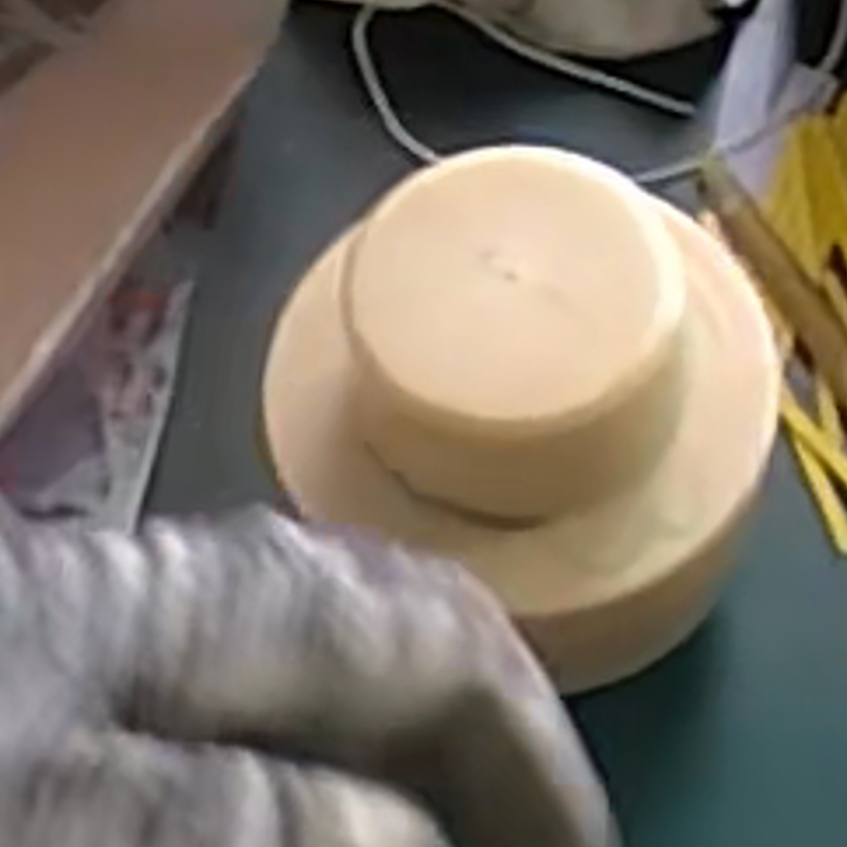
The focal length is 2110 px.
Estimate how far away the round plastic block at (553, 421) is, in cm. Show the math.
Endpoints: (299, 278), (729, 573)
Physical size ≈ 11.2 cm
Apparent size = sqrt((729 - 299)^2 + (573 - 278)^2) = 521 px
Depth = focal length * physical size / apparent size = 2110 * 11.2 / 521 = 45.4 cm
